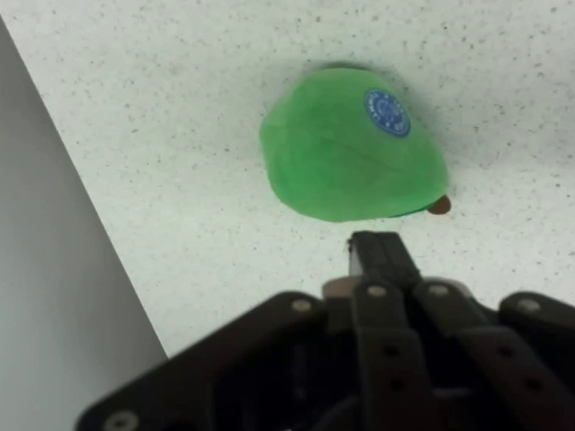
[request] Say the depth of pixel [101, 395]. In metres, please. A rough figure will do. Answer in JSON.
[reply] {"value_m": 0.54}
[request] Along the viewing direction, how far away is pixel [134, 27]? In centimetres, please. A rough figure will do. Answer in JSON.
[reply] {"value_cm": 25}
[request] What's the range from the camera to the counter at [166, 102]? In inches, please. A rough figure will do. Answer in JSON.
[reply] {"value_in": 11}
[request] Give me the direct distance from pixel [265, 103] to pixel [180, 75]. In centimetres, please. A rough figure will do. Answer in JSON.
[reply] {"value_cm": 4}
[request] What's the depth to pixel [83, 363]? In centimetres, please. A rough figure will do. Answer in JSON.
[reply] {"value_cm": 50}
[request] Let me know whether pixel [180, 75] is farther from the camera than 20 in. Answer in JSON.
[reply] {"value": false}
